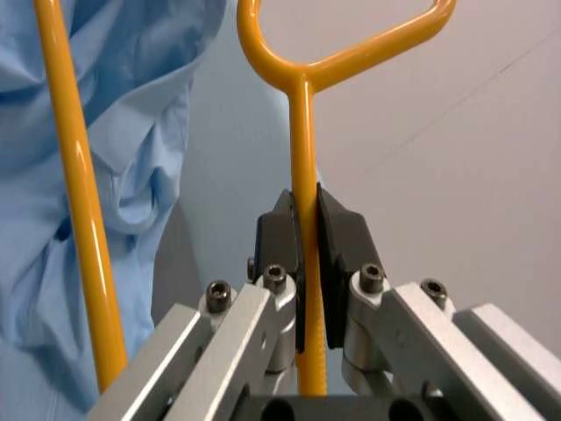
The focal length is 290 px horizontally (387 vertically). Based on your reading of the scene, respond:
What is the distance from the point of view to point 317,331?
0.389ft

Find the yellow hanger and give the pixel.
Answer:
(302, 132)

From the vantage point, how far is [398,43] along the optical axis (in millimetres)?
139

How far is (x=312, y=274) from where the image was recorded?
121 mm

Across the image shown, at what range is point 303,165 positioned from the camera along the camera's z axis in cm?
12.5
